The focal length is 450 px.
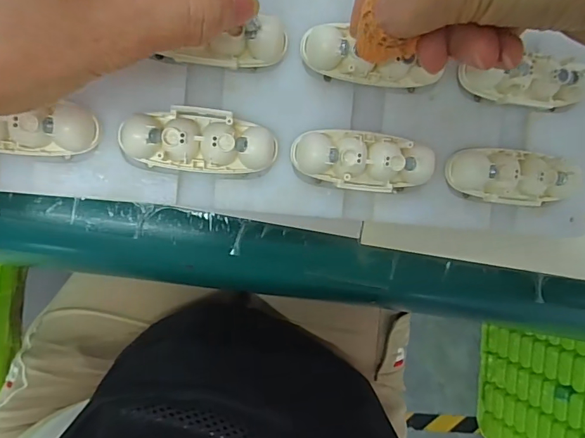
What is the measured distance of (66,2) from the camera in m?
0.110

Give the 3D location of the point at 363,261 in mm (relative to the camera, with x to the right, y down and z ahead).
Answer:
(36, 21, 231)

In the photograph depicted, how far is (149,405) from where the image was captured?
10.62 inches

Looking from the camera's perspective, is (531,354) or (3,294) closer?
(3,294)

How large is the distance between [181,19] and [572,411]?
1.112 metres

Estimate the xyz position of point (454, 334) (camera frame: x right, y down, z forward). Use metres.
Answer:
(0.409, 0.292, 1.151)

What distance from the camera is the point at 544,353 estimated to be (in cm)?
99.7

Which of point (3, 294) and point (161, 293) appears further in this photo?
point (3, 294)

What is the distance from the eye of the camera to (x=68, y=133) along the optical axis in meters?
0.176

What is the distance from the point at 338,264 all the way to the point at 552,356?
961mm

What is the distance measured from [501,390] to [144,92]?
1.176 meters

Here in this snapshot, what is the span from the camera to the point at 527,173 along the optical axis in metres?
0.207

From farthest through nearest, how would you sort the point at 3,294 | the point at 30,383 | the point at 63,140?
1. the point at 3,294
2. the point at 30,383
3. the point at 63,140

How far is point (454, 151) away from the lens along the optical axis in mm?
212

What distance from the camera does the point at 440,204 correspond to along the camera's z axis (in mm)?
219

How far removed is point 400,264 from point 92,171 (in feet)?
0.501

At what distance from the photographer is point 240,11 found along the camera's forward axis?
155mm

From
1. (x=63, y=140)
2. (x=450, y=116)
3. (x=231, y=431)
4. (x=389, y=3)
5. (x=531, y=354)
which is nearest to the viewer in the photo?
(x=389, y=3)

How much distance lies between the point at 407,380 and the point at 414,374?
0.022 meters

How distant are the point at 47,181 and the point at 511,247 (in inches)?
8.68

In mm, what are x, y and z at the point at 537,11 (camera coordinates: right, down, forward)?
(70, -59, 128)

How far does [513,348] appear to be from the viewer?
3.535ft

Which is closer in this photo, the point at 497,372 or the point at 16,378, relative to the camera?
the point at 16,378
